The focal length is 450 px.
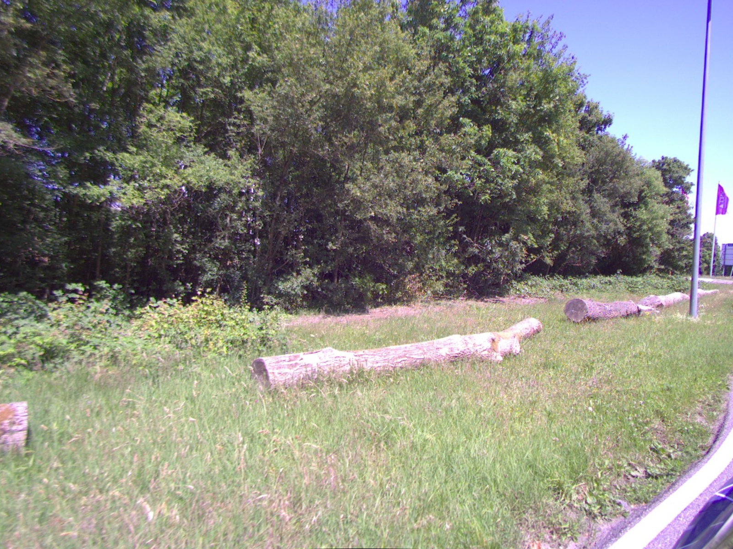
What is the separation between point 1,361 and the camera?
16.4 ft

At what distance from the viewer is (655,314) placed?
11.4 meters

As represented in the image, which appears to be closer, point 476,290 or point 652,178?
point 476,290

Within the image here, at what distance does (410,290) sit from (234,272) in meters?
4.83

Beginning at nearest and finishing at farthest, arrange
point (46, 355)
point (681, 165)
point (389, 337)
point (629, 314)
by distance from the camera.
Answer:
point (46, 355) < point (389, 337) < point (629, 314) < point (681, 165)

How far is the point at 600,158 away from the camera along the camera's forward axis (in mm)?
22578

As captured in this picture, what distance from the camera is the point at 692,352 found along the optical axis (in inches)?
279

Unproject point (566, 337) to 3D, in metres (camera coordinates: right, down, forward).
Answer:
(3.90, 1.19, 8.90)

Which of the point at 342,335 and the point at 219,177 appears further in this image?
the point at 219,177

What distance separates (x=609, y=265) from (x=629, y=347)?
25638 mm

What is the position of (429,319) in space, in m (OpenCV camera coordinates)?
(1.30, 0.90, 9.53)

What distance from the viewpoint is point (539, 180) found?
1504 cm

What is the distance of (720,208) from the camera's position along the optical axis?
58.2 metres

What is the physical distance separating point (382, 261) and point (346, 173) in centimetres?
255

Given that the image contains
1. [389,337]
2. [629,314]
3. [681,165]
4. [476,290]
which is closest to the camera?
[389,337]

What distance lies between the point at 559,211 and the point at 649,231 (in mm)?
8165

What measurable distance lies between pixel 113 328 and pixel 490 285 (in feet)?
44.1

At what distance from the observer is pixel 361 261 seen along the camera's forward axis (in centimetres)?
1369

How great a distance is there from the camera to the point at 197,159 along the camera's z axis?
9930 mm

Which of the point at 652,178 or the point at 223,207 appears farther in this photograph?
the point at 652,178

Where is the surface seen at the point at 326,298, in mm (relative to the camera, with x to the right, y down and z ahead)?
(-1000, 594, 11388)

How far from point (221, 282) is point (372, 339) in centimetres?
622

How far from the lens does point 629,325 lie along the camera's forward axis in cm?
1006
